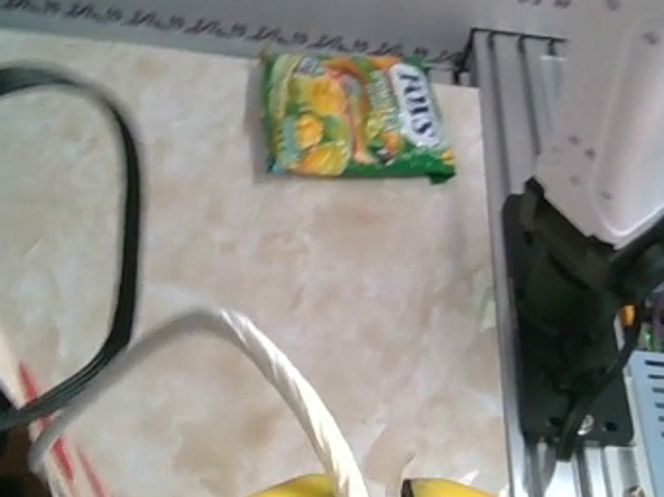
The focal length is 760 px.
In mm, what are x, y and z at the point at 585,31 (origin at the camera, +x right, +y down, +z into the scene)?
(99, -85, 291)

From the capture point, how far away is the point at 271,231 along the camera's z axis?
21.56 inches

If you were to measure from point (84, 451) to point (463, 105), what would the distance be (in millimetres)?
404

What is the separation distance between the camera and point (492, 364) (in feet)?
1.617

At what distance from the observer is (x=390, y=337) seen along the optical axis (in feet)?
1.640

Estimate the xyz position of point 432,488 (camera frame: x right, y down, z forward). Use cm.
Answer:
(1.2, 2.7, 8.6)

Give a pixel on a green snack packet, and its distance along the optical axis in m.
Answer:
(353, 115), 0.589 m

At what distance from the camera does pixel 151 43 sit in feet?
2.405

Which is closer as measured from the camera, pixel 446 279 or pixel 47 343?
pixel 47 343

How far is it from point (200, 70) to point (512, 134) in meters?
0.268

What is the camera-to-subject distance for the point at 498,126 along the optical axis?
63.7 centimetres

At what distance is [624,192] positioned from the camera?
0.348 meters

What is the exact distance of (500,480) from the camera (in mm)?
446

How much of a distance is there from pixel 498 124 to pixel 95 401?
0.386 m

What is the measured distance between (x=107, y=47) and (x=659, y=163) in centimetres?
48.3

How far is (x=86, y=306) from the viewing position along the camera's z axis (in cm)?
49.8

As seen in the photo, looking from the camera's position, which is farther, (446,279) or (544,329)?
(446,279)

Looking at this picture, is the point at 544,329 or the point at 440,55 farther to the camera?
the point at 440,55
